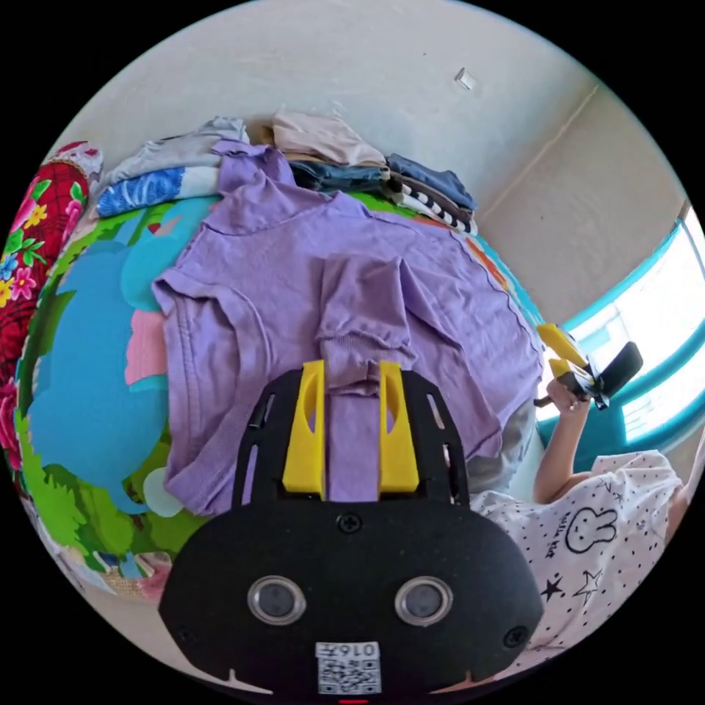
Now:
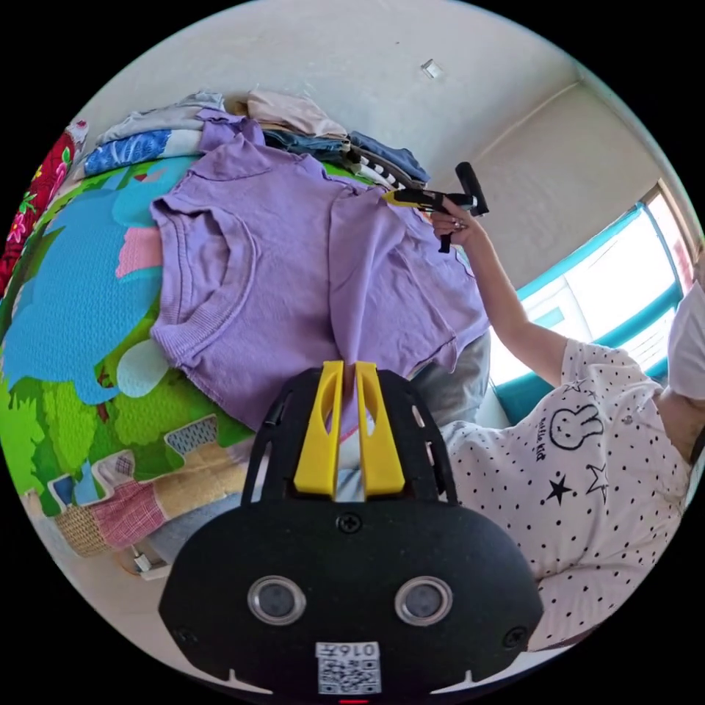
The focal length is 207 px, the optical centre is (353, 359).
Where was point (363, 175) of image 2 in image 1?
[405, 206]
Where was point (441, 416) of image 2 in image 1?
[474, 482]
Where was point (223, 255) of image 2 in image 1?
[234, 362]
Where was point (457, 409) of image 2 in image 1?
[491, 477]
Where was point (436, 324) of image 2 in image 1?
[479, 415]
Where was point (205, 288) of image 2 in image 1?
[214, 412]
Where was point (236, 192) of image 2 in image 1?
[253, 255]
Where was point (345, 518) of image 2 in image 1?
on the gripper
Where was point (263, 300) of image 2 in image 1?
hidden
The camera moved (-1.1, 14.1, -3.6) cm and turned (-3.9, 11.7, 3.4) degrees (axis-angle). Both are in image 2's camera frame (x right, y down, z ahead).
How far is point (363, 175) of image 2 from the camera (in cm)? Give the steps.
Match in image 1: (405, 206)
Lens distortion: too large to triangulate
Depth ≈ 70.2 cm
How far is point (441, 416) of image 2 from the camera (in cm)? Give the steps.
Match in image 1: (474, 482)
Lens distortion: too large to triangulate
Depth ≈ 62.8 cm
